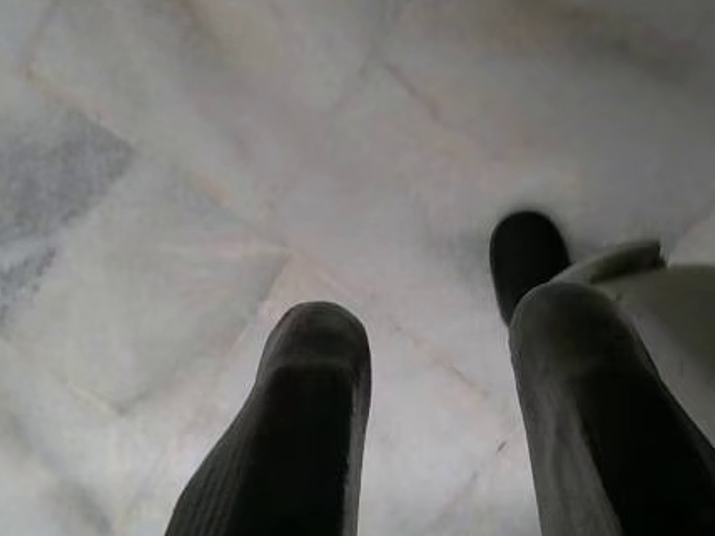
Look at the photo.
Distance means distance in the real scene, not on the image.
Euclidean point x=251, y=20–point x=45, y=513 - 54.5 cm.
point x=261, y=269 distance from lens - 65.0 cm.
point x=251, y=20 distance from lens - 62.7 cm.
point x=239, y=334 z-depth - 66.2 cm.
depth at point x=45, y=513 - 72.6 cm.
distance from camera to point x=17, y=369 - 70.6 cm.
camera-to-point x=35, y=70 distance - 66.7 cm.
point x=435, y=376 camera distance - 63.9 cm.
